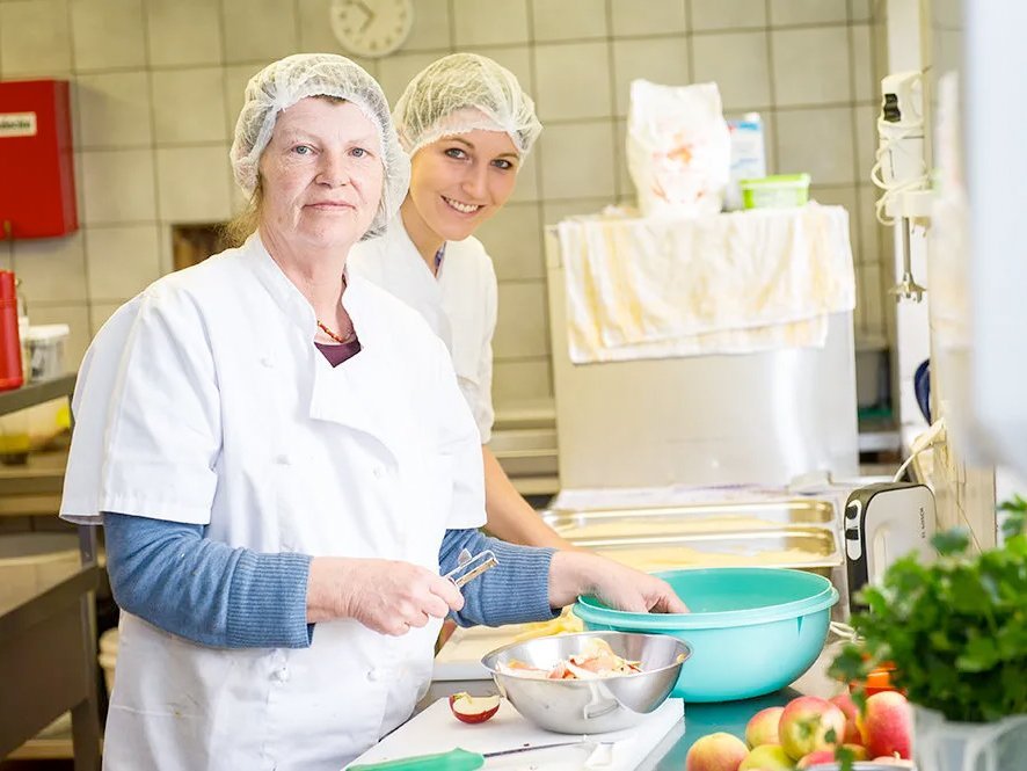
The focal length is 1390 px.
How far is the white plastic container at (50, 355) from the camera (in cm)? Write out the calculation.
Opposite edges: (48, 324), (48, 378)
True size ~ 12.1 cm
Size in the image = 378 - 324 = 54 px
Depth = focal length * true size / size in the image = 1390 * 12.1 / 54 = 311.5 cm
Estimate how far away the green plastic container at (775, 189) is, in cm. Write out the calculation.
Opposite edges: (740, 193), (809, 188)
True size ~ 15.3 cm
Size in the image = sqrt((809 - 740)**2 + (193 - 188)**2) = 69 px
Depth = focal length * true size / size in the image = 1390 * 15.3 / 69 = 308.2 cm
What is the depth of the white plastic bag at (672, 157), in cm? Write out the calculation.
Opposite edges: (679, 85), (678, 217)
True size ~ 29.3 cm
Size in the image = sqrt((679 - 678)**2 + (217 - 85)**2) = 132 px
Depth = focal length * true size / size in the image = 1390 * 29.3 / 132 = 308.5 cm
